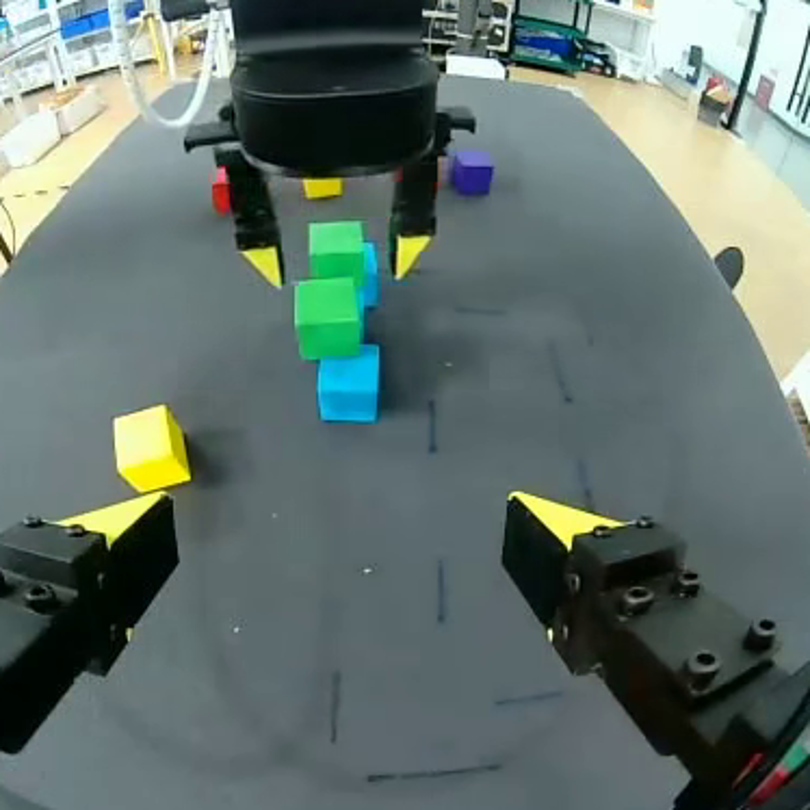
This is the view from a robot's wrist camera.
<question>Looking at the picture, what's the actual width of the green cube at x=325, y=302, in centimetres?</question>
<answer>I'd say 3.0 centimetres.</answer>
